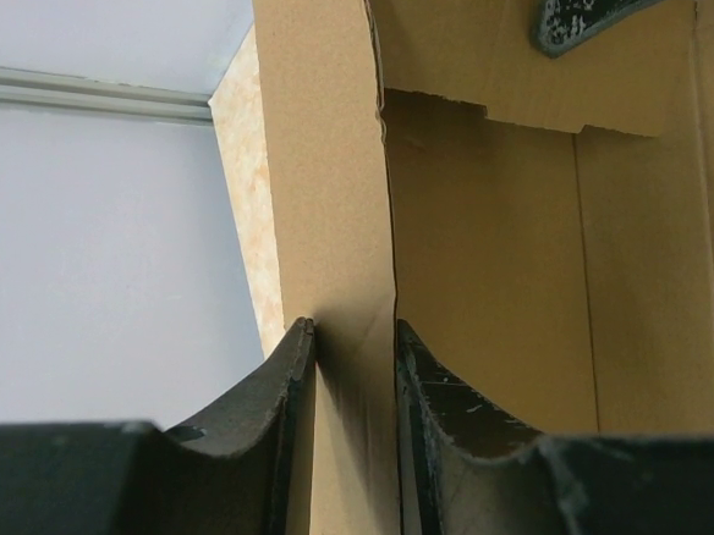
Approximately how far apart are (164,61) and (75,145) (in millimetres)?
142

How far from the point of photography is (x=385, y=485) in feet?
0.392

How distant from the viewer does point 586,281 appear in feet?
0.894

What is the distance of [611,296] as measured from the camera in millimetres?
263

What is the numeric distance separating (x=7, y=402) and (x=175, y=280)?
0.204 metres

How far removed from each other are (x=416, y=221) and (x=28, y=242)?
49.4 centimetres

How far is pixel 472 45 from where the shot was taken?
0.540 feet

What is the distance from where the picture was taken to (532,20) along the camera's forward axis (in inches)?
6.70

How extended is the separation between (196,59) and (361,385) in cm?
59.6

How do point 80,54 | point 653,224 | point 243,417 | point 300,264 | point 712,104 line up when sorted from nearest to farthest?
1. point 243,417
2. point 300,264
3. point 712,104
4. point 653,224
5. point 80,54

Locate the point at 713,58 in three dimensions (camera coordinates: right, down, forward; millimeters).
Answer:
(151, -89, 220)

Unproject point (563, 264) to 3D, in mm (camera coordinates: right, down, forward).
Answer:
(102, -2, 262)

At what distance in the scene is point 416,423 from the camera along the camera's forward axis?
95 mm

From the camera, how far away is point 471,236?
0.738 ft

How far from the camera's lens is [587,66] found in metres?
0.194

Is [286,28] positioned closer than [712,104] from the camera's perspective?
Yes

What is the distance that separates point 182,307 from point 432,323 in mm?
458

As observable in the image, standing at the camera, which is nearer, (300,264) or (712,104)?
(300,264)

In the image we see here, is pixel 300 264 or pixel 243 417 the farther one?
pixel 300 264

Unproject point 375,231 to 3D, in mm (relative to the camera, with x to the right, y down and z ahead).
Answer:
(4, -8, 122)

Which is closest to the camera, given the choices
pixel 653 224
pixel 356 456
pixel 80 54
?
pixel 356 456

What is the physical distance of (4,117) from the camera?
0.574 metres

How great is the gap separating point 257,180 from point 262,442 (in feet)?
1.726
